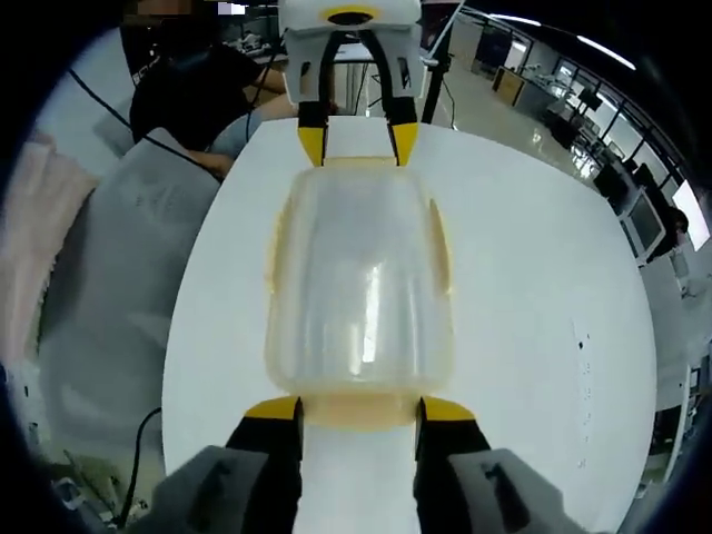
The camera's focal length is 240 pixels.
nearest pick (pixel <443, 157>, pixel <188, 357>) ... pixel <188, 357>
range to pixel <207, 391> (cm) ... 19.5
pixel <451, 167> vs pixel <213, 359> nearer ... pixel <213, 359>
